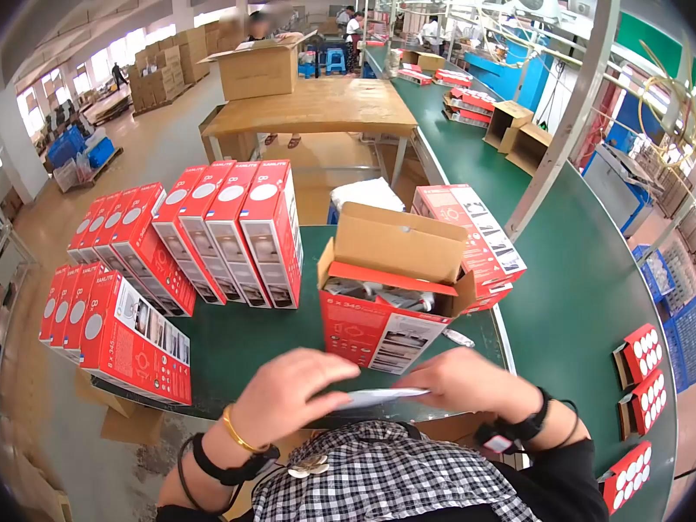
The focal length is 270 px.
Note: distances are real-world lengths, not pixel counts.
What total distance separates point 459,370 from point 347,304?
0.563 feet

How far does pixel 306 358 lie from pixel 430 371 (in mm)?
136

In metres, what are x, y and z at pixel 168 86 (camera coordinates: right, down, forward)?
(-3.569, -3.461, 3.550)

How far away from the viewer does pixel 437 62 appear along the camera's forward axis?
213.0 centimetres

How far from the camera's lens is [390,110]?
1426 millimetres

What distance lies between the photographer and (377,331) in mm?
411

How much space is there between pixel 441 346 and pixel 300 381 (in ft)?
1.62

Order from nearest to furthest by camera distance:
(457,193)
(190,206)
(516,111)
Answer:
1. (190,206)
2. (457,193)
3. (516,111)

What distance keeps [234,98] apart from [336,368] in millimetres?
1996

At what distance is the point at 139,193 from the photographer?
456 mm

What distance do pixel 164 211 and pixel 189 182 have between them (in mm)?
89

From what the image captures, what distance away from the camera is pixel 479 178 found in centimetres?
137.9

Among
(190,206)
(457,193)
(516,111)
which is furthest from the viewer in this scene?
(516,111)

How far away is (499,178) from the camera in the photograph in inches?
51.56

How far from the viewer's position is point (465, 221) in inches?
24.68

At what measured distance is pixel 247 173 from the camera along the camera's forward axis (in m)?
0.49

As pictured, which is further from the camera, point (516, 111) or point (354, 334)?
point (516, 111)

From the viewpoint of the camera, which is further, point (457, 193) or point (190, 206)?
point (457, 193)

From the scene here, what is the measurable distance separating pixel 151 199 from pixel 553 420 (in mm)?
788

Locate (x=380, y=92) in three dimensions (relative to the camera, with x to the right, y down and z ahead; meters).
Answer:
(0.234, -1.209, 1.633)

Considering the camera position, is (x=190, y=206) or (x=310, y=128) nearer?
(x=190, y=206)

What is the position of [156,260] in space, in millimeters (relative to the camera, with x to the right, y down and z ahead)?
(-418, -2, 473)

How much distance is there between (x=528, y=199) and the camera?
52.4cm
